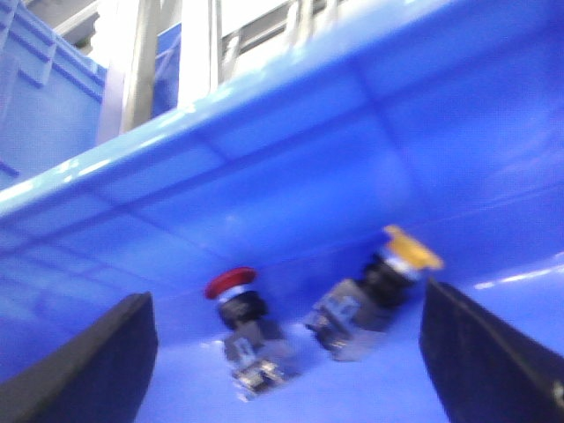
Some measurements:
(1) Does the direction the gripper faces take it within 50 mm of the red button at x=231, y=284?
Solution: no
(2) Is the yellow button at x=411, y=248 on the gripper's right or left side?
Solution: right
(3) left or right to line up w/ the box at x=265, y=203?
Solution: left
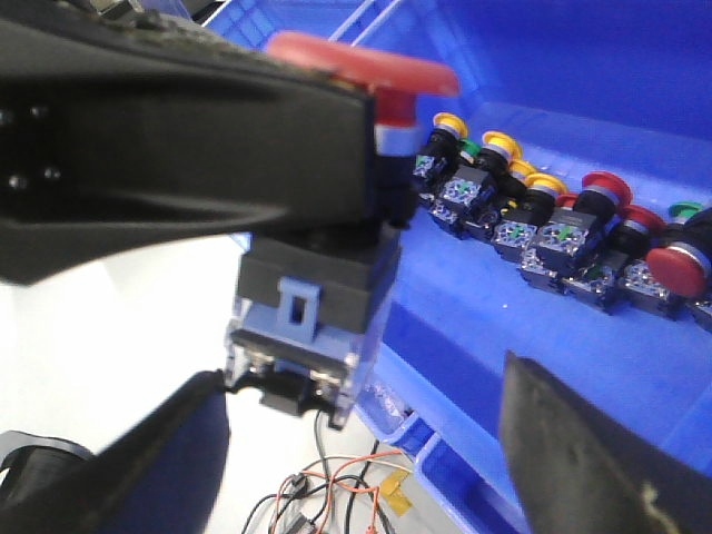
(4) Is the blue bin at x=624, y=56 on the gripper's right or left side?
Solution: right
